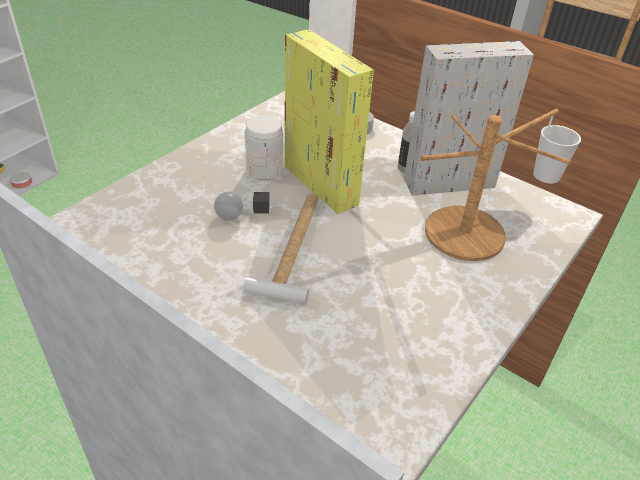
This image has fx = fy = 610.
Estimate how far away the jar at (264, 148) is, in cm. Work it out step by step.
Real size ≈ 13.2 cm
Edge pixels: (264, 115), (264, 179)
Apparent size = 179 - 115 = 64 px
Distance from the camera = focal length × real size / apparent size = 610 × 13.2 / 64 = 125.8 cm
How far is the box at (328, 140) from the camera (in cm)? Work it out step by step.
Real size ≈ 31.7 cm
Edge pixels: (328, 205), (329, 42)
Apparent size = √((329 - 328)² + (205 - 42)²) = 163 px
Distance from the camera = focal length × real size / apparent size = 610 × 31.7 / 163 = 118.6 cm
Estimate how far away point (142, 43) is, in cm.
385.4
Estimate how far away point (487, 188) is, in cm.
131.4
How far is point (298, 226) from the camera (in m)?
1.154
